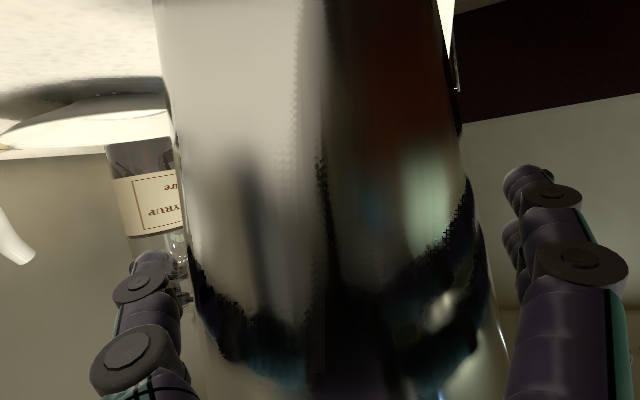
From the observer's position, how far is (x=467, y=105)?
3114 millimetres

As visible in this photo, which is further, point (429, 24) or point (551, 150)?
point (551, 150)

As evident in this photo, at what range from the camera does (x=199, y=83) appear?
6.1cm

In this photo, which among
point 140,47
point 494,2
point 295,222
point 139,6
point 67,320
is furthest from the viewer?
point 494,2

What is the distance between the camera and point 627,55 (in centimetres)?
267.9

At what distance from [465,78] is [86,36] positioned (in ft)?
11.217

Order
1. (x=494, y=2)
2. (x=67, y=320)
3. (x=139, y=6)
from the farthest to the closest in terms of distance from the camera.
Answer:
(x=494, y=2)
(x=67, y=320)
(x=139, y=6)

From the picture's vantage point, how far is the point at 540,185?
0.075 meters

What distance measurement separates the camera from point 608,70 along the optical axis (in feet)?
8.973

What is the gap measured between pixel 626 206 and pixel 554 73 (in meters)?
1.273

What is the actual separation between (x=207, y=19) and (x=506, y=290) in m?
3.849

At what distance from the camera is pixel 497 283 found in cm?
333.5

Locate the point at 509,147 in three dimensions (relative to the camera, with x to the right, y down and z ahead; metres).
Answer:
(1.707, -0.473, 3.079)

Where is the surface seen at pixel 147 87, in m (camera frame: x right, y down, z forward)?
(-0.113, -0.074, 0.224)

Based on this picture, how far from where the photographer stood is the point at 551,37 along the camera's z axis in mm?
2816

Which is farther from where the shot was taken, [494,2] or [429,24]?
[494,2]

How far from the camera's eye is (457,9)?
288.7 cm

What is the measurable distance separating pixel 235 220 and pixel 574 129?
3.619 meters

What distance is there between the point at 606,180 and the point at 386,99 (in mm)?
3720

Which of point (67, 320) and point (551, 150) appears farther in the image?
point (551, 150)

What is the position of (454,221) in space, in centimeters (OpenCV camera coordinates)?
(2.5, 0.4, 6.5)

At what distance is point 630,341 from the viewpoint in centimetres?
262.4

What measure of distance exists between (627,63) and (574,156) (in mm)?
778
